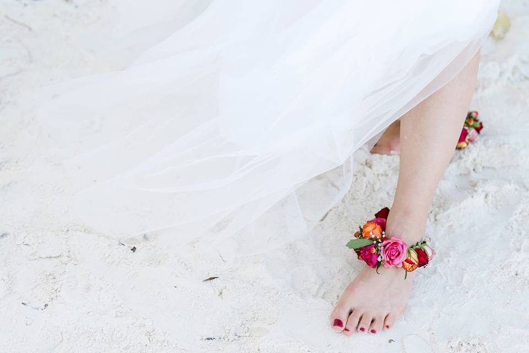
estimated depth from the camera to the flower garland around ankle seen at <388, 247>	129 cm
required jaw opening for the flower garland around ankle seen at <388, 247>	12 cm
